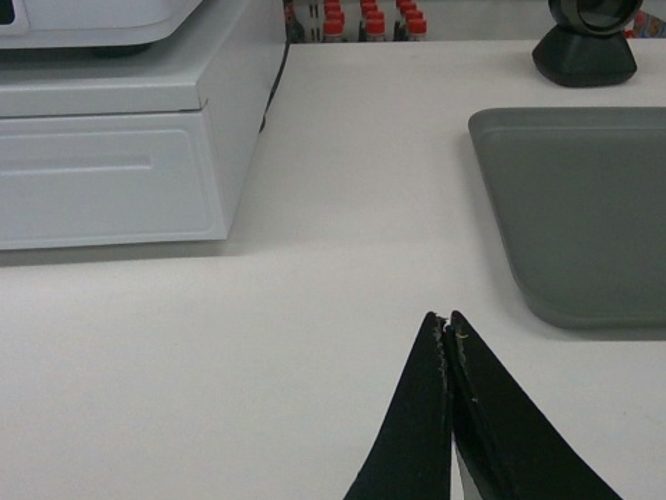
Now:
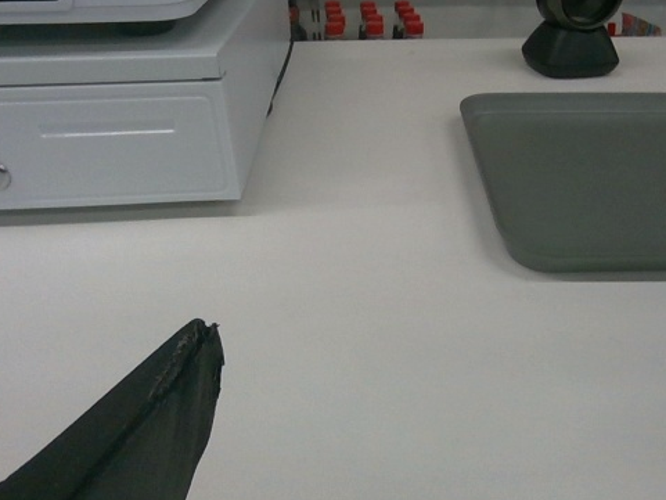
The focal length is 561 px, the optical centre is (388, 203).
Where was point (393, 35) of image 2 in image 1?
[395, 33]
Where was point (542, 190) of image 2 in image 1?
[560, 224]
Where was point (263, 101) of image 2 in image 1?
[254, 119]
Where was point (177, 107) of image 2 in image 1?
[153, 141]
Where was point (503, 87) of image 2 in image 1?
[513, 98]
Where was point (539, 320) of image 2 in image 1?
[563, 392]
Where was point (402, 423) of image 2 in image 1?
out of view
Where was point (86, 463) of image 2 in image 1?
on the gripper
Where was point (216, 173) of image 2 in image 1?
[199, 212]
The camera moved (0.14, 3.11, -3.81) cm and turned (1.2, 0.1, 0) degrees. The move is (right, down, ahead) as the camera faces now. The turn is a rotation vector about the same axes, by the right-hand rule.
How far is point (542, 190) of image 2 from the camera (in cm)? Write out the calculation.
In image 1: (560, 224)
Lens distortion: small
With the camera's turn undone = (560, 224) rotated by (-1.2, -0.1, 0) degrees = (559, 236)
Parallax in y = 236 - 190 = 46 px
Pixels from centre = 236 - 203 = 33 px
Depth = (focal length * move down - pixels from centre * move ahead) / parallax = (561 * 3.11 - 33 * (-3.81)) / 46 = (1744.71 - (-125.73)) / 46 = 1870.44 / 46 = 40.7 cm
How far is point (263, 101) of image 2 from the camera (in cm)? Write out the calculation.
In image 1: (254, 119)
Lens distortion: small
With the camera's turn undone = (254, 119) rotated by (-1.2, -0.1, 0) degrees = (253, 131)
Parallax in y = 131 - 101 = 30 px
Pixels from centre = 131 - 203 = -72 px
Depth = (focal length * move down - pixels from centre * move ahead) / parallax = (561 * 3.11 - (-72) * (-3.81)) / 30 = (1744.71 - 274.32) / 30 = 1470.39 / 30 = 49.0 cm
